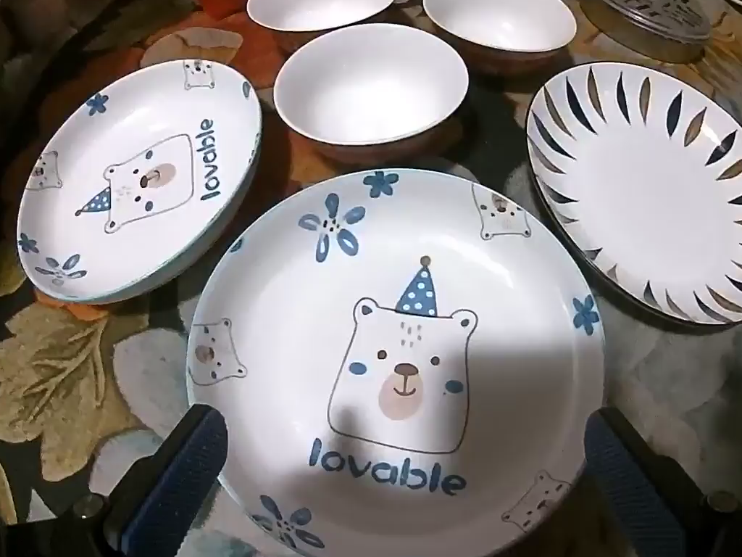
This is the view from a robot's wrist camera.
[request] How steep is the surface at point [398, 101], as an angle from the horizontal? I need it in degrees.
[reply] 24
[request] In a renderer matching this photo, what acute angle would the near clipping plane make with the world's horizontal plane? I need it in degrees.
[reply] 24
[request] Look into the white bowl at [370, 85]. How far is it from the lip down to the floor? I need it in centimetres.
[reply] 3
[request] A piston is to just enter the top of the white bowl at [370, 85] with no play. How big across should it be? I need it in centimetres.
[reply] 10
